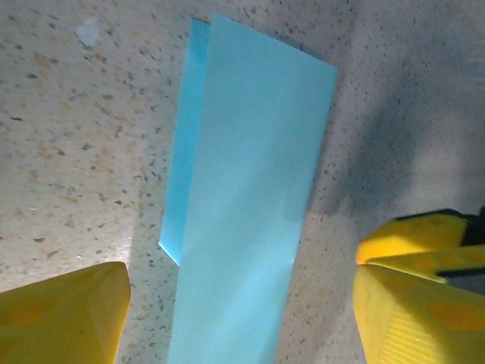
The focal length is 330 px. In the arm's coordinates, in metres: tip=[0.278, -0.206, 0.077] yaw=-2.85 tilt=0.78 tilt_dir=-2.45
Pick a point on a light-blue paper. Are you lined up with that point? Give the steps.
Light-blue paper: pixel (256, 94)
Spot straight below the gripper: (135, 216)
Offset right in the image ≈ 0.069 m
Offset up in the image ≈ 0.051 m
Image right, in the arm's axes = (cos(yaw), sin(yaw)) = (cos(-2.85), sin(-2.85)) = (-0.958, -0.287)
Image up, in the arm's axes = (-sin(yaw), cos(yaw)) = (0.287, -0.958)
Move = offset right × image right + offset up × image up = 0.069 × (-0.958, -0.287) + 0.051 × (0.287, -0.958) = (-0.051, -0.069) m
New position = tip + move = (0.278, -0.206) + (-0.051, -0.069) = (0.227, -0.275) m
Distance to move = √((-0.051)² + (-0.069)²) = 0.086 m
Lined up (within 0.02 m)? 0.086 ≥ 0.02, so no
